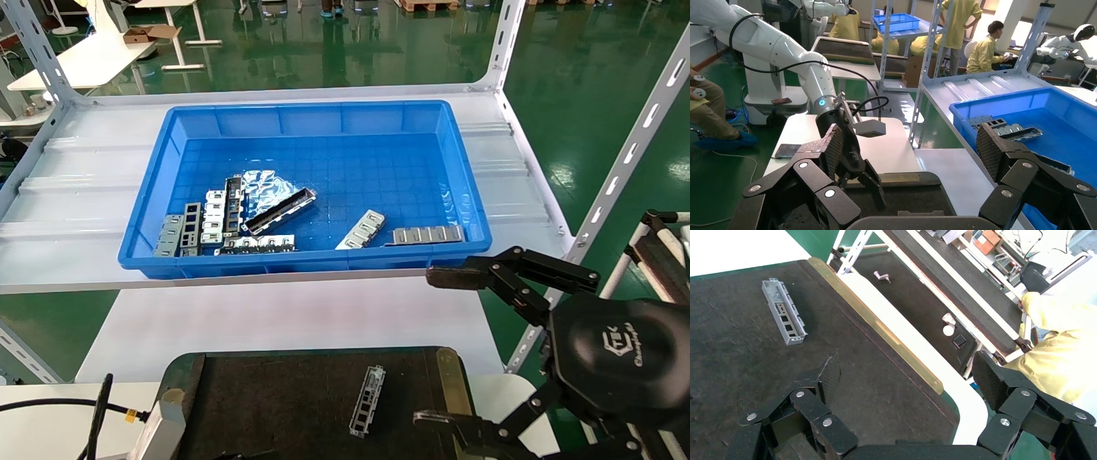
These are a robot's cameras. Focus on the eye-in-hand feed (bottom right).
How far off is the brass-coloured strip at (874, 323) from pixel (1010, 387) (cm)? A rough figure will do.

approx. 39 centimeters

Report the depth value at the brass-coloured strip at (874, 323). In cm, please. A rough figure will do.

approx. 48 centimeters

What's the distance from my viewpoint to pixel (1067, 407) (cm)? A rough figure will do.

approx. 10 centimeters

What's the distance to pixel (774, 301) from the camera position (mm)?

approx. 360 millimeters

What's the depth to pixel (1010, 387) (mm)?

approx. 112 millimeters

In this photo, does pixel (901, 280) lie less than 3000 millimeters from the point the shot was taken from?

yes

